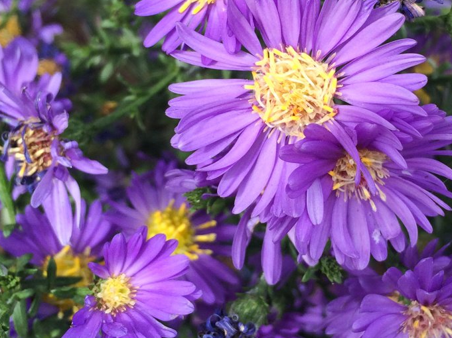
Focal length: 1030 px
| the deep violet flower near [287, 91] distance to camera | 5.5in. |
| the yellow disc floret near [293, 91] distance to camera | 5.5in. |
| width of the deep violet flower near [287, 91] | 1.3in. |
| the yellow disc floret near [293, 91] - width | 0.5in. |
